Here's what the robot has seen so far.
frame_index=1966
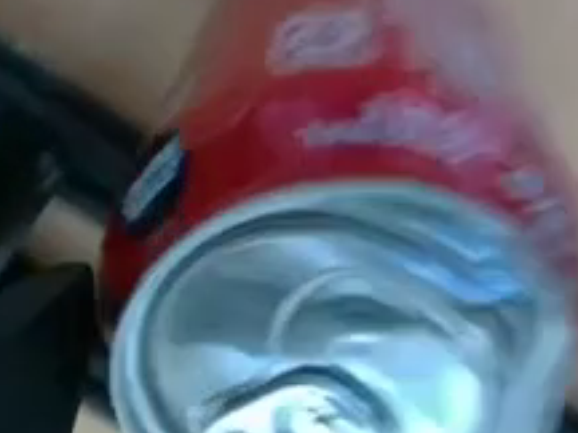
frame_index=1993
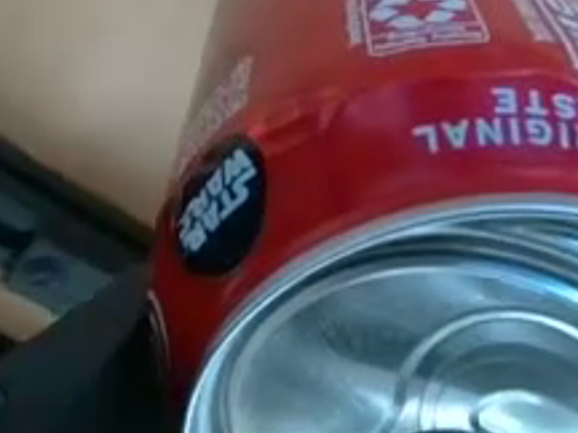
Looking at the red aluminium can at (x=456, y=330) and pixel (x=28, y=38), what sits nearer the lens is the red aluminium can at (x=456, y=330).
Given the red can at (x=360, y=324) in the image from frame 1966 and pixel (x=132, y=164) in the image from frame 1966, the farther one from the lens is pixel (x=132, y=164) in the image from frame 1966.
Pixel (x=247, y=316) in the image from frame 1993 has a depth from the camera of 0.07 m.
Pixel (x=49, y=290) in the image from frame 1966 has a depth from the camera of 0.10 m.
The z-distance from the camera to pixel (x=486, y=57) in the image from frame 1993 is 0.08 m.
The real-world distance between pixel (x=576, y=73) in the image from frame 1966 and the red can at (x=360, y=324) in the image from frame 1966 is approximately 0.14 m.
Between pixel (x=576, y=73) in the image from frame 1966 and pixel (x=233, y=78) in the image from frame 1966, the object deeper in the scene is pixel (x=576, y=73) in the image from frame 1966.
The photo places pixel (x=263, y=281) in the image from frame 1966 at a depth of 0.09 m.
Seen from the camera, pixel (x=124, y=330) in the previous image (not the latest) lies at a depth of 0.10 m.
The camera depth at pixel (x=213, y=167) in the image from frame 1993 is 0.08 m.
